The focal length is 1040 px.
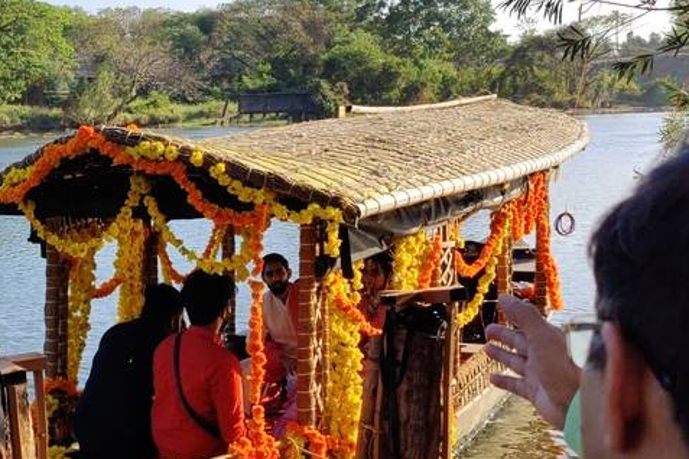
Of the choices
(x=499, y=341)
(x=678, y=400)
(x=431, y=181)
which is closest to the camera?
(x=678, y=400)

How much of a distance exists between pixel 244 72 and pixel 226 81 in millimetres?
1499

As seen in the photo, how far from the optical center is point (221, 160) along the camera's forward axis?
5.29 meters

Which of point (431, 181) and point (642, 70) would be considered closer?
point (642, 70)

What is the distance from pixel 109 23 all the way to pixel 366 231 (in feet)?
194

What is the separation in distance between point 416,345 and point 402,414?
0.33 metres

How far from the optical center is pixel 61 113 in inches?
2061

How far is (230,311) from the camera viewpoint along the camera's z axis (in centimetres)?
799

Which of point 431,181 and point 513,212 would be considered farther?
point 513,212

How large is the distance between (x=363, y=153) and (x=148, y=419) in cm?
223

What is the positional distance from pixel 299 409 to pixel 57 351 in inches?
76.7

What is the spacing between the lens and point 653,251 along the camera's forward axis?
0.78 metres

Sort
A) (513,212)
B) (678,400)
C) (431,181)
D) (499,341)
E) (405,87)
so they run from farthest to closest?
1. (405,87)
2. (513,212)
3. (431,181)
4. (499,341)
5. (678,400)

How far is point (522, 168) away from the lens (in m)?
7.84

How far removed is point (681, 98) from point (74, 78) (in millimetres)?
53516

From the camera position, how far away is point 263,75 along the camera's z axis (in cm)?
5597

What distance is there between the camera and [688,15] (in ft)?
13.8

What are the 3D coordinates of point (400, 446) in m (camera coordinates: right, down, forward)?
(0.23, 0.92, 4.53)

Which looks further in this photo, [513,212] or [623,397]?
[513,212]

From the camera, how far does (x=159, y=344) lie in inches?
207

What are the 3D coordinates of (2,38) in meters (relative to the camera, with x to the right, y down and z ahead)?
(-17.33, -9.70, 50.96)

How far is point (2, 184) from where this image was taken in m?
6.06

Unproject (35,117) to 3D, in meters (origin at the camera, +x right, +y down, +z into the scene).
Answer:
(-15.60, -5.65, 51.14)
